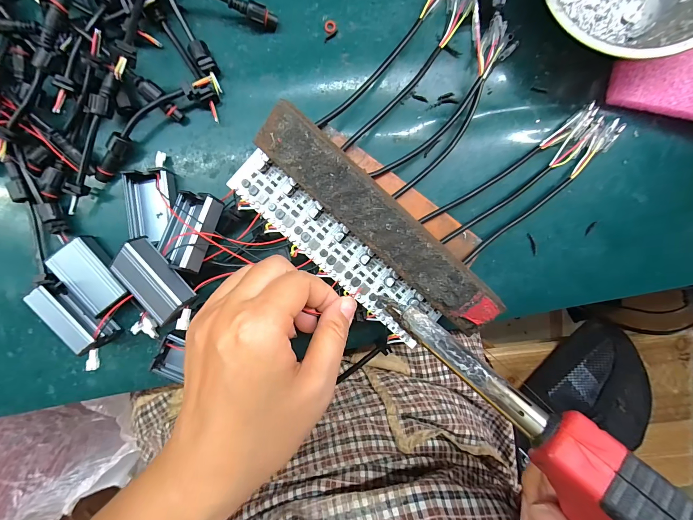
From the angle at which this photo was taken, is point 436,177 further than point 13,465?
No

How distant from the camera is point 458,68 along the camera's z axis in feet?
0.765

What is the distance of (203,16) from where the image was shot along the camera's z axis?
219 mm

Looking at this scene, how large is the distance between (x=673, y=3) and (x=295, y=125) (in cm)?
29.2

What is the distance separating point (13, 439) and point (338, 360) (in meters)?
0.629

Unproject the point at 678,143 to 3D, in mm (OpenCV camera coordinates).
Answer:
(267, -94, 244)

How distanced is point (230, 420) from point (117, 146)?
19.5 centimetres

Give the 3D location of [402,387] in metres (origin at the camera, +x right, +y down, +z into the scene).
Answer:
(0.052, 0.120, 0.285)

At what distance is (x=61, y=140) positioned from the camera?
20.4 cm

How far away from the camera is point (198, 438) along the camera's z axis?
5.67 inches

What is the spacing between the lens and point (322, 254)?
0.701 ft

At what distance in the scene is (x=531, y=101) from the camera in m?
0.235

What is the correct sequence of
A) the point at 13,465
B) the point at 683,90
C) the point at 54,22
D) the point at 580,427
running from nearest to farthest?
the point at 580,427 → the point at 54,22 → the point at 683,90 → the point at 13,465

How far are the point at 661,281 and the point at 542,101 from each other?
0.175m

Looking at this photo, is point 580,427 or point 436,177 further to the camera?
point 436,177

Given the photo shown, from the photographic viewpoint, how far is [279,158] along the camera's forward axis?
0.622ft

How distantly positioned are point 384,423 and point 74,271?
0.265m

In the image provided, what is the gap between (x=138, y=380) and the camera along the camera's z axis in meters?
0.229

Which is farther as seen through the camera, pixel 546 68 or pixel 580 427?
pixel 546 68

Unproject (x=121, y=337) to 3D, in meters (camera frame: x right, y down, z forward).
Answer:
(-0.168, 0.058, 0.227)

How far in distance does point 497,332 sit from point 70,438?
1113 mm

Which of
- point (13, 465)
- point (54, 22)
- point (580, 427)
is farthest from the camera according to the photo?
point (13, 465)

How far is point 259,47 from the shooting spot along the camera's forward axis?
223mm
